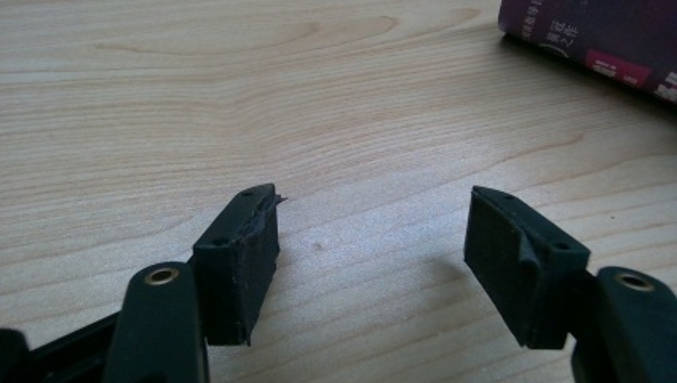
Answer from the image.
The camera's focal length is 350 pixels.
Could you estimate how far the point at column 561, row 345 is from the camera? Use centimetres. 6.7 centimetres
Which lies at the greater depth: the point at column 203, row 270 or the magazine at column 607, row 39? the magazine at column 607, row 39
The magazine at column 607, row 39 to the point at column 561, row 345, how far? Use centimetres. 14.6 centimetres
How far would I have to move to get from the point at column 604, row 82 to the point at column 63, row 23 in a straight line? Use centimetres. 25.7 centimetres
